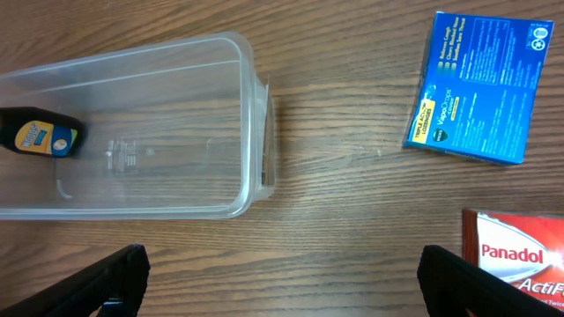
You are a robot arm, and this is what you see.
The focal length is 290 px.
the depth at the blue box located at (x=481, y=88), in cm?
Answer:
~22 cm
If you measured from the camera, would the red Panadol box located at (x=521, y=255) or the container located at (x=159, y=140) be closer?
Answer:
the red Panadol box
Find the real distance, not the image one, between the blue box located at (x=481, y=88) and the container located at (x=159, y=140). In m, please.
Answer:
~0.32 m
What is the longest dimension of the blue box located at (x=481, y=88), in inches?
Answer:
~4 in
